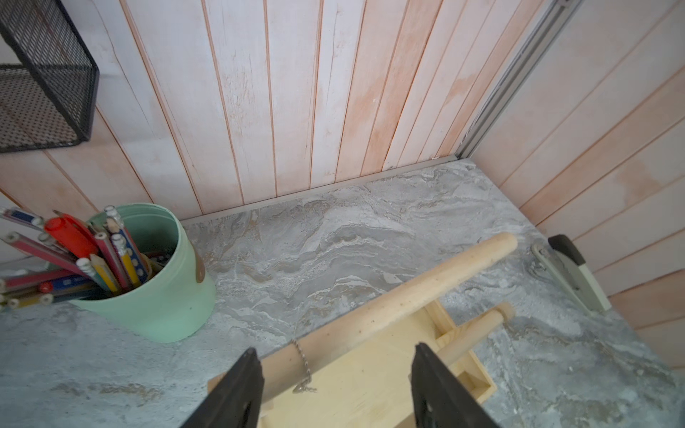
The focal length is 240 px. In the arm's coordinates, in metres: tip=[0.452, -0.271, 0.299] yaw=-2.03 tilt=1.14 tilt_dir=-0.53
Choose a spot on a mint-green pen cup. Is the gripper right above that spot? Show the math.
Mint-green pen cup: at (167, 308)
Going straight down, the gripper lands at: (325, 370)
Error right in the picture ≈ -0.155 m
Error up in the picture ≈ 0.070 m
Picture right, in the arm's axes = (cos(yaw), sin(yaw)) = (cos(-2.03), sin(-2.03)) = (-0.443, -0.896)
Picture up, in the arm's axes = (-sin(yaw), cos(yaw)) = (0.896, -0.443)
Move = error right · picture right + error up · picture up = -0.155 · (-0.443, -0.896) + 0.070 · (0.896, -0.443) = (0.131, 0.108) m
Target = tip + move = (0.452, -0.271) + (0.131, 0.108) = (0.583, -0.163) m
Distance to move = √(0.131² + 0.108²) = 0.170 m
Lined up (within 0.02 m)? 0.170 ≥ 0.02, so no
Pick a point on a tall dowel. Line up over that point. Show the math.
Tall dowel: at (329, 342)
Going straight down, the gripper lands at: (325, 370)
Error right in the picture ≈ 0.002 m
Error up in the picture ≈ 0.012 m
Picture right, in the arm's axes = (cos(yaw), sin(yaw)) = (cos(-2.03), sin(-2.03)) = (-0.443, -0.896)
Picture up, in the arm's axes = (-sin(yaw), cos(yaw)) = (0.896, -0.443)
Move = error right · picture right + error up · picture up = 0.002 · (-0.443, -0.896) + 0.012 · (0.896, -0.443) = (0.010, -0.007) m
Target = tip + move = (0.452, -0.271) + (0.010, -0.007) = (0.462, -0.278) m
Distance to move = √(0.010² + (-0.007)²) = 0.012 m
Lined up already (within 0.02 m)? 0.012 < 0.02, so yes
